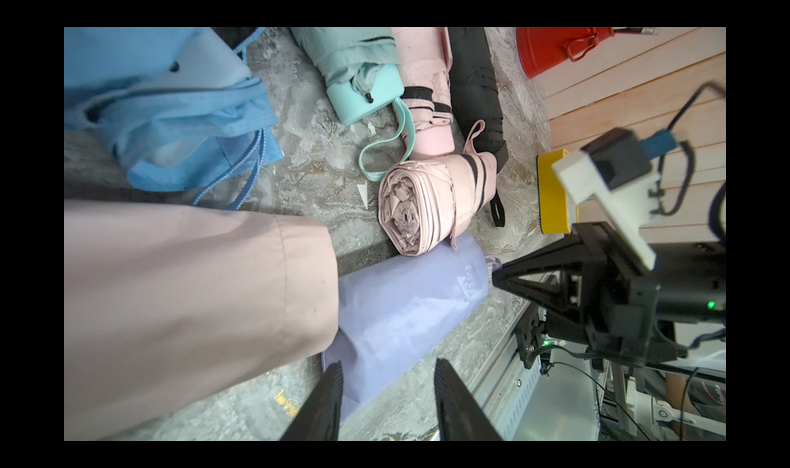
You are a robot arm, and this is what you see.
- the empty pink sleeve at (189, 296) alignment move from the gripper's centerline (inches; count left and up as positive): [+3, +1]
